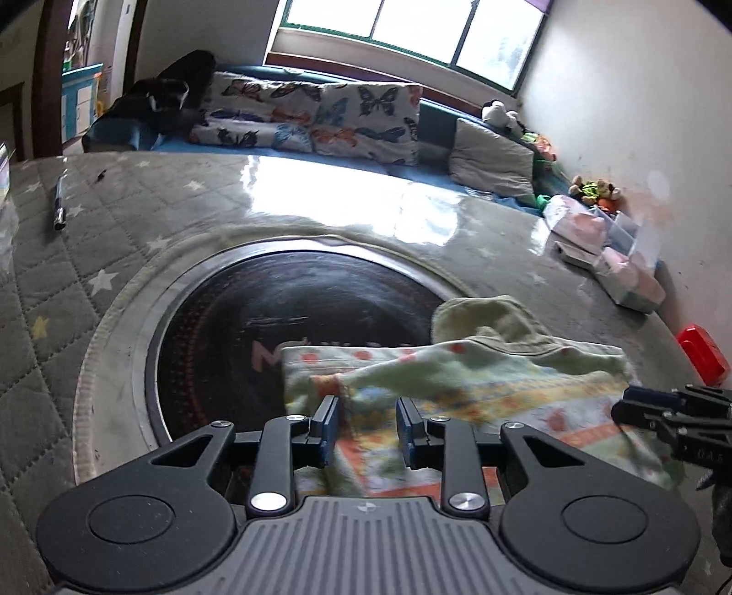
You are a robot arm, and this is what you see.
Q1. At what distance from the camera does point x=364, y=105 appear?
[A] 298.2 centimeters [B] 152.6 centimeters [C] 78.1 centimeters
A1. B

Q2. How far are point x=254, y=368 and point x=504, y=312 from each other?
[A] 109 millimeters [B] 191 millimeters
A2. B

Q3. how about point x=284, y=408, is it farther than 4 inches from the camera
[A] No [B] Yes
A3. B

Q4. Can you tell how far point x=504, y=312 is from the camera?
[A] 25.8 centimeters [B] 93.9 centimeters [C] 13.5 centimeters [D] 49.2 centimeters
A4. A

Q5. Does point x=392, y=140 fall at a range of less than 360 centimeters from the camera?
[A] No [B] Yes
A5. B

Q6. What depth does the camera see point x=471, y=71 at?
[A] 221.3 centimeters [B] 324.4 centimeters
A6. A

